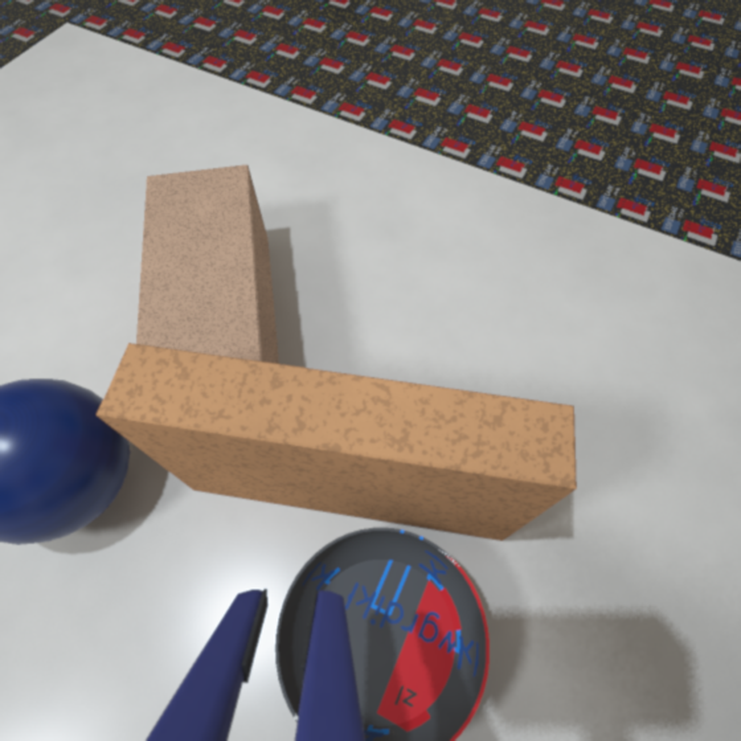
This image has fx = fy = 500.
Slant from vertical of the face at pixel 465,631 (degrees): 34 degrees
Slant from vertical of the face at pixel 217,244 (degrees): 90 degrees
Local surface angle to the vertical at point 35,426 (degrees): 65 degrees
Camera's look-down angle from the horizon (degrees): 62 degrees
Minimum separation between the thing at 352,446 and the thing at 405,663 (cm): 0.7 cm
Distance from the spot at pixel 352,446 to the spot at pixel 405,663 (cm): 11.2 cm
